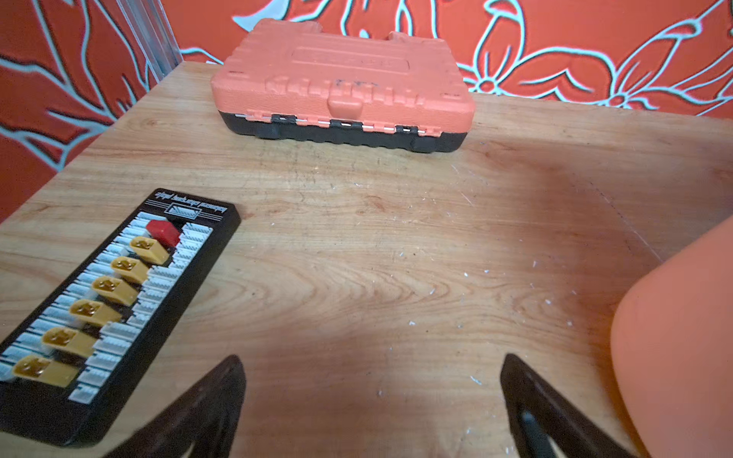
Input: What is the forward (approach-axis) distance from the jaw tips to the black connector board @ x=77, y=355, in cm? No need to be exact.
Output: 3
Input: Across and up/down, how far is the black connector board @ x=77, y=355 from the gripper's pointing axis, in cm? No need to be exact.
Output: left: 15, down: 3
